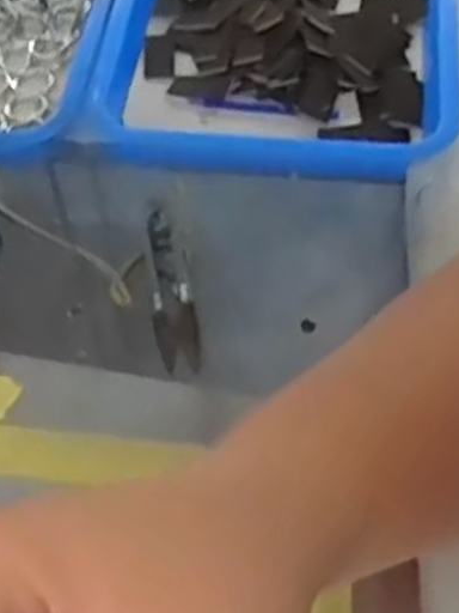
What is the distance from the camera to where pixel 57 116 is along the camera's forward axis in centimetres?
56.9

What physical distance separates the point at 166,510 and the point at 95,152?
362 mm

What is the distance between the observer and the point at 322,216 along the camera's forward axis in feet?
1.684

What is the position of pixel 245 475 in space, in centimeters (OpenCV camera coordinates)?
(0.4, 4.5, 24.5)

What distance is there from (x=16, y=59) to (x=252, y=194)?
0.688 feet

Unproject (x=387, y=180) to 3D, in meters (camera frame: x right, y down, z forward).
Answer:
(0.089, -0.072, 0.528)

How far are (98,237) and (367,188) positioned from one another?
15.4 cm

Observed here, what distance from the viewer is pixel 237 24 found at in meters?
0.609

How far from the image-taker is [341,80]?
0.579 meters

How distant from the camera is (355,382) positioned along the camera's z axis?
318mm

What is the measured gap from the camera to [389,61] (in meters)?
0.590

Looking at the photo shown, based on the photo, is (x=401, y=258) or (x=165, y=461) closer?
(x=165, y=461)

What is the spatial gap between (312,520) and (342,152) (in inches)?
12.02

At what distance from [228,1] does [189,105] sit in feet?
0.331

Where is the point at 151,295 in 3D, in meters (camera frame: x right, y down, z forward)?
(-0.041, -0.006, 0.484)

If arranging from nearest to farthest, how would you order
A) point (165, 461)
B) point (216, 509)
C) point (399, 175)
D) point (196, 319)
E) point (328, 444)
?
point (216, 509) → point (328, 444) → point (165, 461) → point (196, 319) → point (399, 175)

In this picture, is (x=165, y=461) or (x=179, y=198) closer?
(x=165, y=461)

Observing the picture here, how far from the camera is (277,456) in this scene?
0.880ft

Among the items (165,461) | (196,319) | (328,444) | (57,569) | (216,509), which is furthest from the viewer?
(196,319)

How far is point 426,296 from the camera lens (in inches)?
14.38

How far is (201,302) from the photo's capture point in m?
0.477

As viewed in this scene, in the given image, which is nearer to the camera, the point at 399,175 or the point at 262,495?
the point at 262,495

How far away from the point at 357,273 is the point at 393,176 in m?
0.073
